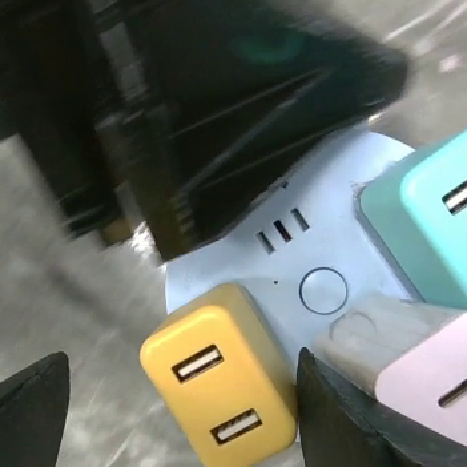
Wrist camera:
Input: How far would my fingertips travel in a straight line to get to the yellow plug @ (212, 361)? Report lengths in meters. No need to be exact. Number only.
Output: 0.02
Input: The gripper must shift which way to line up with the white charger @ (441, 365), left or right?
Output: right
